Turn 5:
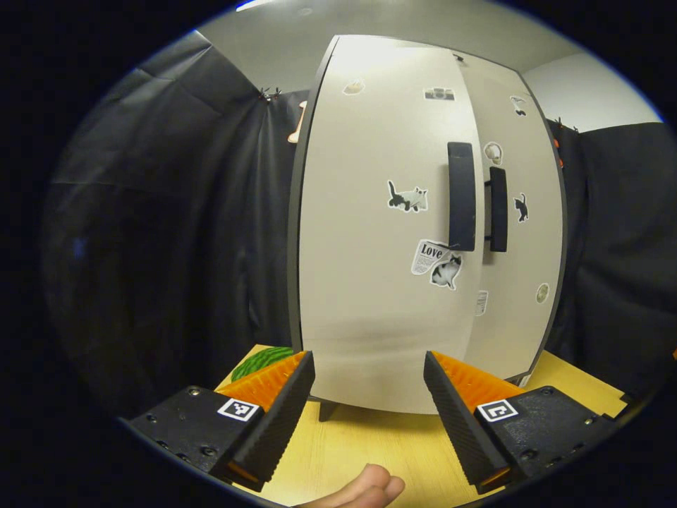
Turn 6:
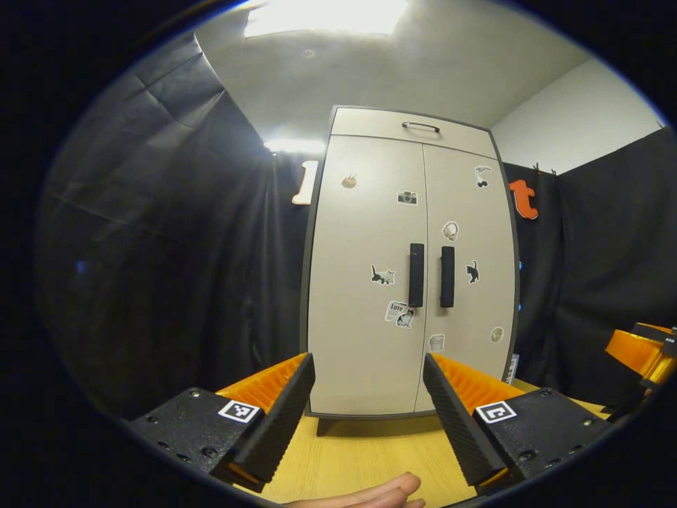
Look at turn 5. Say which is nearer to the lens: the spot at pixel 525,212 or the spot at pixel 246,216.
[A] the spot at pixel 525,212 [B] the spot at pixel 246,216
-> [A] the spot at pixel 525,212
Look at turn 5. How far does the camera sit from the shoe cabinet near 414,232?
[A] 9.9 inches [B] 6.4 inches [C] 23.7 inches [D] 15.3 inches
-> [A] 9.9 inches
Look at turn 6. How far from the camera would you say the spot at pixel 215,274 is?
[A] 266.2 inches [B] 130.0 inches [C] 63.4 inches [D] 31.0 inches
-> [D] 31.0 inches
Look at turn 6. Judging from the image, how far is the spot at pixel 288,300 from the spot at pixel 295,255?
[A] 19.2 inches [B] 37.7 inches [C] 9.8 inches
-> [C] 9.8 inches
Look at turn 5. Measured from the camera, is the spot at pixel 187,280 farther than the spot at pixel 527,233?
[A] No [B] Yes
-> [B] Yes
